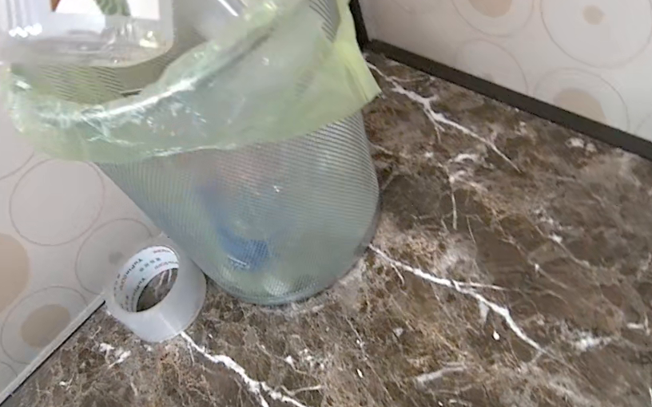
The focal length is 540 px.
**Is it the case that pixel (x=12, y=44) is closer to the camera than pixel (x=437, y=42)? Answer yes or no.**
Yes.

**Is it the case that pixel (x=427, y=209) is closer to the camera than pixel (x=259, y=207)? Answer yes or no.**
No.

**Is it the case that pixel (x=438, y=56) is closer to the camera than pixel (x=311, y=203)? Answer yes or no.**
No.

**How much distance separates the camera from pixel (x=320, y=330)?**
Roughly 514 mm.

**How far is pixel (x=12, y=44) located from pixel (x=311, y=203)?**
Looks like 302 mm.

